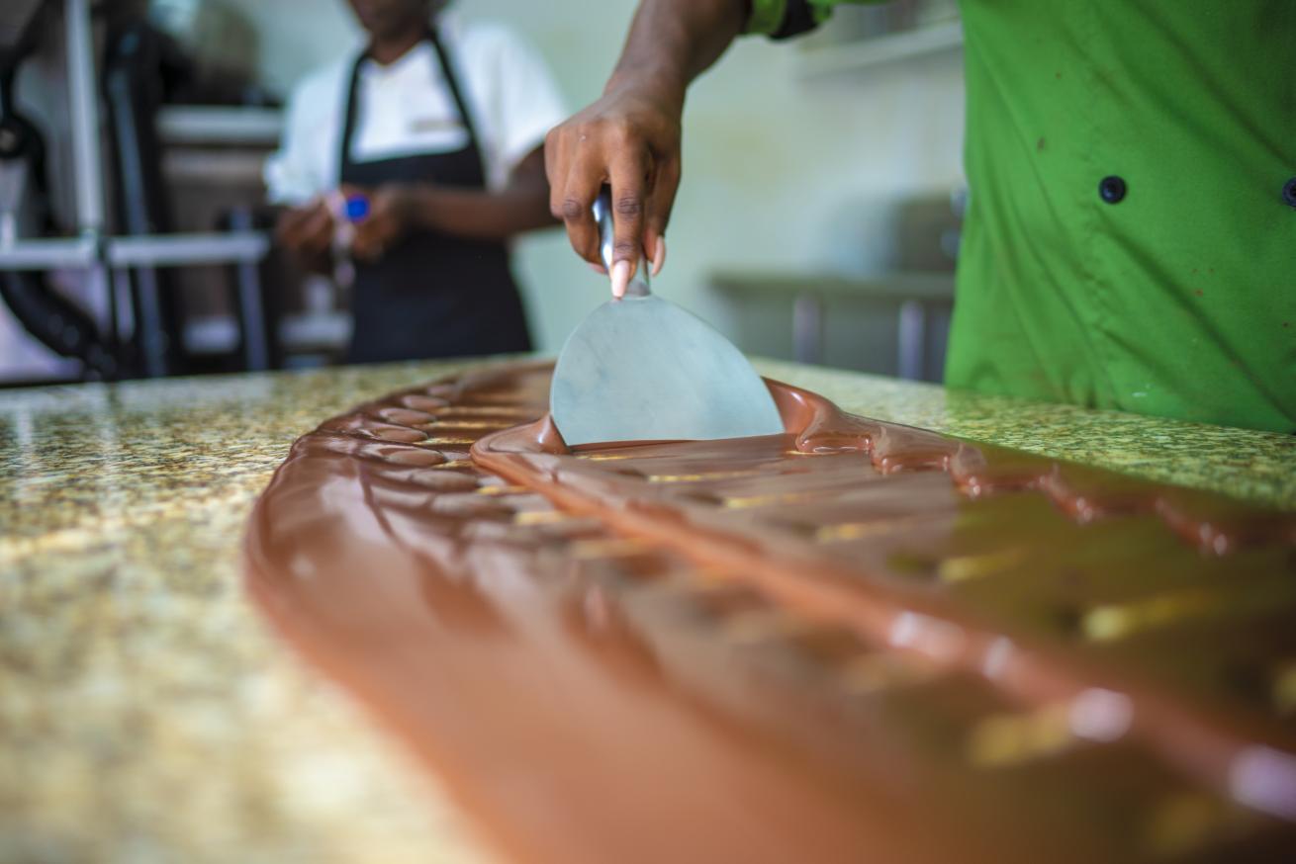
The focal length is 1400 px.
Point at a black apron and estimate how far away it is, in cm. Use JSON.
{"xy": [430, 263], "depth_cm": 210.8}
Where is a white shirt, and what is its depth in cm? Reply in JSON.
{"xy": [417, 109], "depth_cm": 212.5}
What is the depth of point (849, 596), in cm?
93.2
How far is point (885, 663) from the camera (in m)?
0.90
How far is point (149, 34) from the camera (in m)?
2.34
